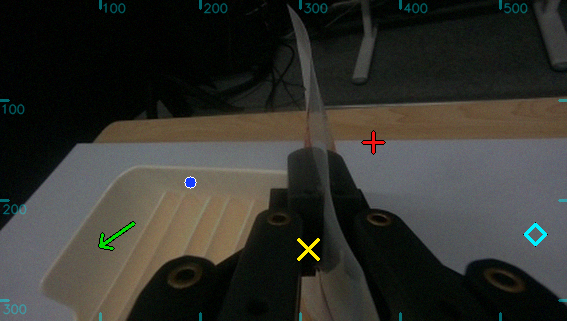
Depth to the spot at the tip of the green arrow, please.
It's 26.0 cm away.

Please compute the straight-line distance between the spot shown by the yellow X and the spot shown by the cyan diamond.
~24.0 cm

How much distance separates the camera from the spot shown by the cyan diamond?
It's about 22.6 cm away.

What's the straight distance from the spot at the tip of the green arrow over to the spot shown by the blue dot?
Estimated: 9.7 cm.

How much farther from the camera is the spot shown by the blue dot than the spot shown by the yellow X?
By about 18.8 cm.

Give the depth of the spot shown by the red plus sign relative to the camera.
The depth is 33.4 cm.

